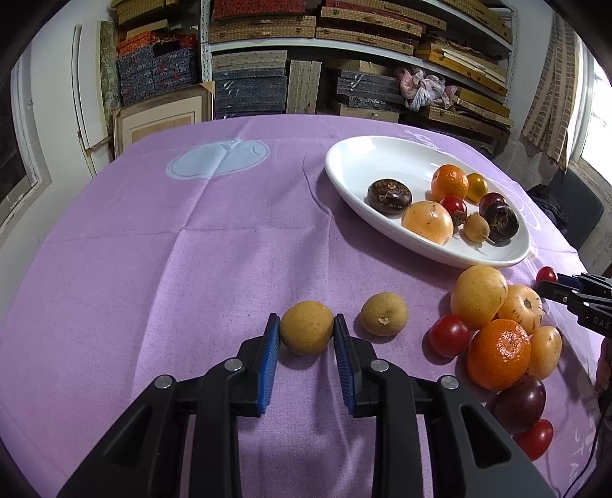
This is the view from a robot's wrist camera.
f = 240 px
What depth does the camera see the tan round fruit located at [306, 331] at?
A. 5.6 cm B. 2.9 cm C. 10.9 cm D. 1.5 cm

C. 10.9 cm

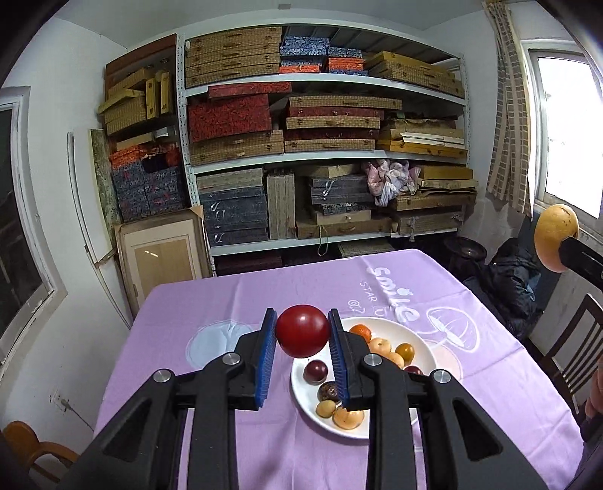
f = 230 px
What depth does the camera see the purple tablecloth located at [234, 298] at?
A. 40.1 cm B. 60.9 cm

B. 60.9 cm

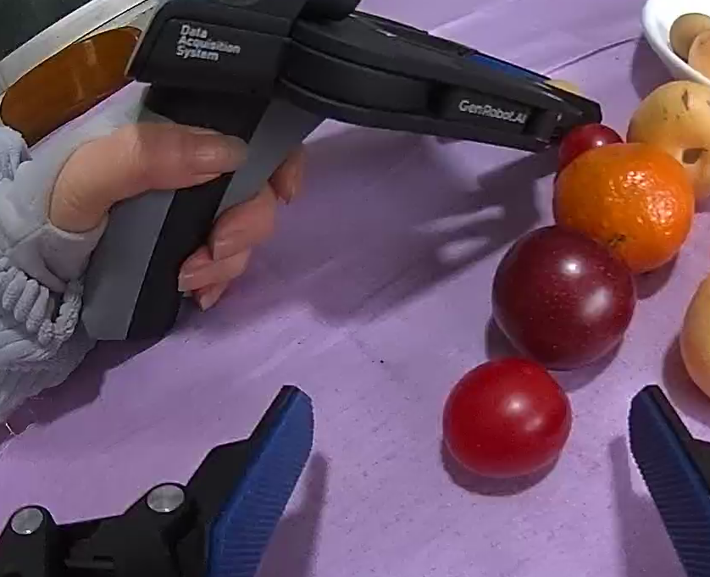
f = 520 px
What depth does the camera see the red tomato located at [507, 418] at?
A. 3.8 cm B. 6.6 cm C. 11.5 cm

C. 11.5 cm

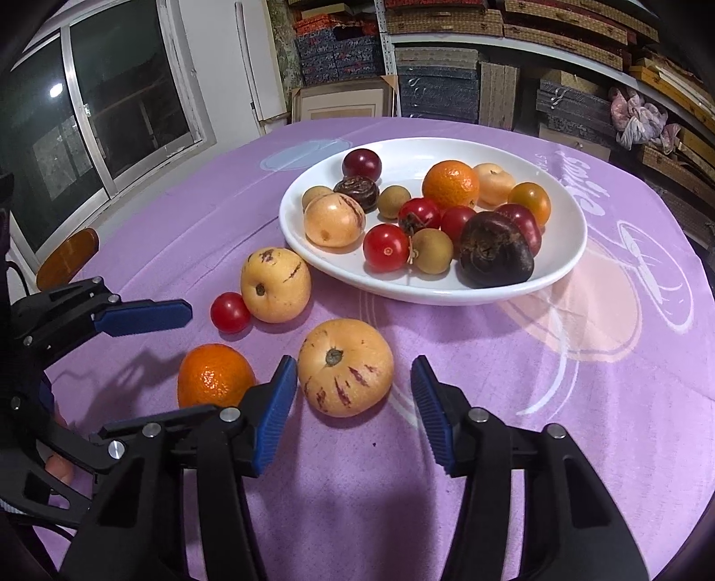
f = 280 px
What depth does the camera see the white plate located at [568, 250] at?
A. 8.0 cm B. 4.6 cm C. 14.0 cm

C. 14.0 cm

